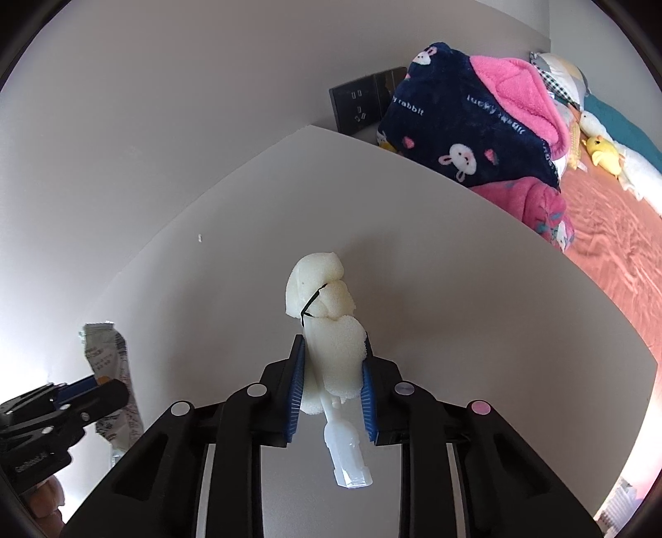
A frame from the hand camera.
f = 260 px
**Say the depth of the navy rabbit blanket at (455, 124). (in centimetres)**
Roughly 24.9 cm.

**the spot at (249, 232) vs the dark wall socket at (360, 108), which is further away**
The dark wall socket at (360, 108).

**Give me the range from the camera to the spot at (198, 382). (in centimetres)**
Roughly 14.7 cm.

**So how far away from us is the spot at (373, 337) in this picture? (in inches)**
Roughly 5.6 in.

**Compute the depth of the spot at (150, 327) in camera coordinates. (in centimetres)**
Roughly 17.9 cm.

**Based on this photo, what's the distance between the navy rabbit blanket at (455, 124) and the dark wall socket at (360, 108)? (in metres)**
Roughly 0.146 m.

